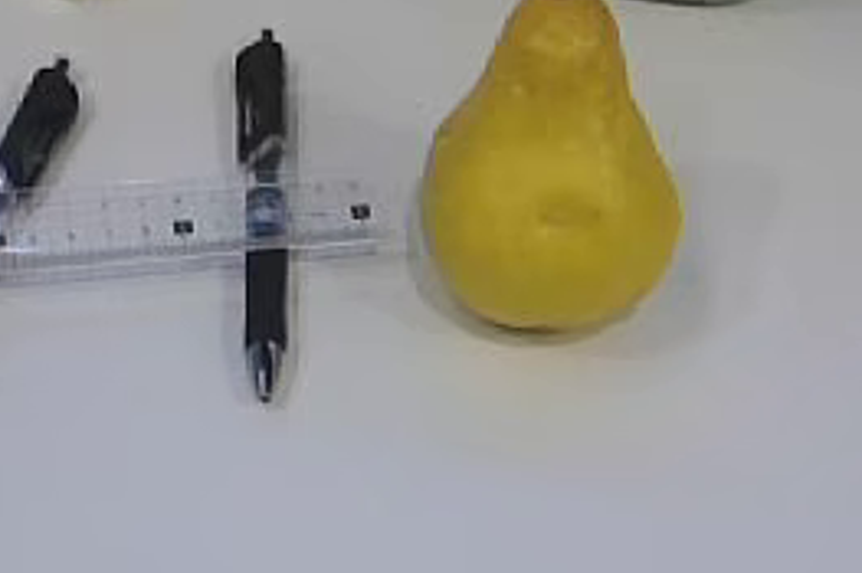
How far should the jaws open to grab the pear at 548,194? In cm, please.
6.7cm
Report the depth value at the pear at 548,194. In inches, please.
15.9in
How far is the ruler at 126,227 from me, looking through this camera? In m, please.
0.441m
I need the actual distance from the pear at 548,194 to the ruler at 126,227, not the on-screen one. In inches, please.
4.7in
